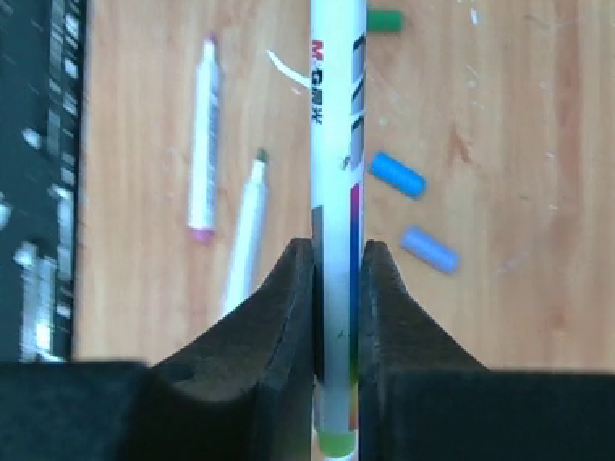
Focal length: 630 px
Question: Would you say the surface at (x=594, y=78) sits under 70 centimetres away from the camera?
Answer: yep

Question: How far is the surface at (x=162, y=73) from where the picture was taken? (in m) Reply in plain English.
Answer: Along the camera's viewing axis, the surface at (x=162, y=73) is 0.344 metres out.

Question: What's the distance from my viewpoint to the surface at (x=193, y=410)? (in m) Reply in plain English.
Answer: The surface at (x=193, y=410) is at a depth of 0.045 metres.

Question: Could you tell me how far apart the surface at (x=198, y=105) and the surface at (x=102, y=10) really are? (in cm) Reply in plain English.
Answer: Taking depth into account, the surface at (x=198, y=105) and the surface at (x=102, y=10) are 7.6 centimetres apart.

